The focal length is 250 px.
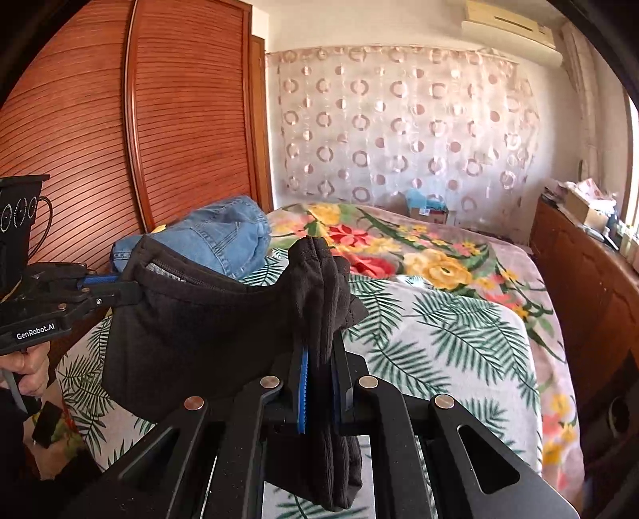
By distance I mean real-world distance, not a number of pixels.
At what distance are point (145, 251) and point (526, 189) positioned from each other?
2202 millimetres

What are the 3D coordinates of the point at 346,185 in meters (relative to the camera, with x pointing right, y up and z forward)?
(0.252, 0.753, 2.082)

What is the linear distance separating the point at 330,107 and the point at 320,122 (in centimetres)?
15.4

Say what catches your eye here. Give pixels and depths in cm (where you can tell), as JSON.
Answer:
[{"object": "leaf-and-flower cover", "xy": [459, 331], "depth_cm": 30.0}, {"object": "cloth", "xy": [200, 331]}, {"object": "slatted wooden wardrobe", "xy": [120, 140], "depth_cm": 58.1}]

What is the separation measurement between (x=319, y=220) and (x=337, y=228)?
4.02 inches

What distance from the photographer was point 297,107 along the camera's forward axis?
1.852 meters

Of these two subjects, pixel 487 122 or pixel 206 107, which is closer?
pixel 206 107

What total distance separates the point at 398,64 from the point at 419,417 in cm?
217.5

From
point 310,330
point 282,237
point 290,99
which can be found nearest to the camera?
point 310,330

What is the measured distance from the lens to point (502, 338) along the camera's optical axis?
0.276 m

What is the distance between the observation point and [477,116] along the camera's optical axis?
1.309 metres

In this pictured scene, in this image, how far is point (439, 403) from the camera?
6.3 centimetres

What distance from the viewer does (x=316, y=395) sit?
0.308 ft

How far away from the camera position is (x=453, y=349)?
0.905ft

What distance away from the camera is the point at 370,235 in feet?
3.952

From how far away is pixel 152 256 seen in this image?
0.552 ft

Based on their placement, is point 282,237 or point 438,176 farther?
point 438,176

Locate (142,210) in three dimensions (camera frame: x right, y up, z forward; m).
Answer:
(-0.645, 0.231, 0.752)
